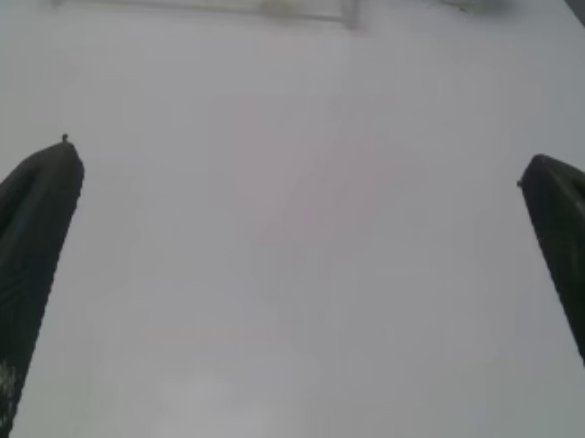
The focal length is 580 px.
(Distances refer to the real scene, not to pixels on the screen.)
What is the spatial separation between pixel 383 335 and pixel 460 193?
4.28 inches

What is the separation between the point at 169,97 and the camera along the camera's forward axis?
0.36m

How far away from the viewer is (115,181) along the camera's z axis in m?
0.31

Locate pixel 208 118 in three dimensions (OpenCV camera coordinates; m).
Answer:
(-0.052, -0.062, 0.353)

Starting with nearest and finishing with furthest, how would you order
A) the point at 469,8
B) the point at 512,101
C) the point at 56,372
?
the point at 56,372 → the point at 512,101 → the point at 469,8

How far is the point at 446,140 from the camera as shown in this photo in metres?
0.36

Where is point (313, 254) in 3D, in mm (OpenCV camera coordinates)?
(10, 17, 290)

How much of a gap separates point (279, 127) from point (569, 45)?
26.3 centimetres

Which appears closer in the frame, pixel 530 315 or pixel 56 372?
pixel 56 372

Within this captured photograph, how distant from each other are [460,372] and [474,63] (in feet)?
0.85

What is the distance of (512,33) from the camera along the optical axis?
470 mm

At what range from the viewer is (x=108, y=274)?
267mm

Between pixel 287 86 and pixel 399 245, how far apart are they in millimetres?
144

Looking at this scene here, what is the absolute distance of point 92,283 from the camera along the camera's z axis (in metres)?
0.26

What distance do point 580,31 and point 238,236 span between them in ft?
1.19

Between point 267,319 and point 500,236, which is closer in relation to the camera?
point 267,319

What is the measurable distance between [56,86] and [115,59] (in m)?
0.05

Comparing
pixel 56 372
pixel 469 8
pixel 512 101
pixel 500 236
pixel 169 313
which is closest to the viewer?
pixel 56 372

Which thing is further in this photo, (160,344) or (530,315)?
(530,315)

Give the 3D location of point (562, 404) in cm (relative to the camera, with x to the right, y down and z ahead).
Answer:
(11.1, 7.6, 25.0)

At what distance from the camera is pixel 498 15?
488 millimetres

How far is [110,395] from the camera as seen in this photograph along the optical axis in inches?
9.00

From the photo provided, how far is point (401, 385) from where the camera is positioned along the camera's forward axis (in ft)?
0.81
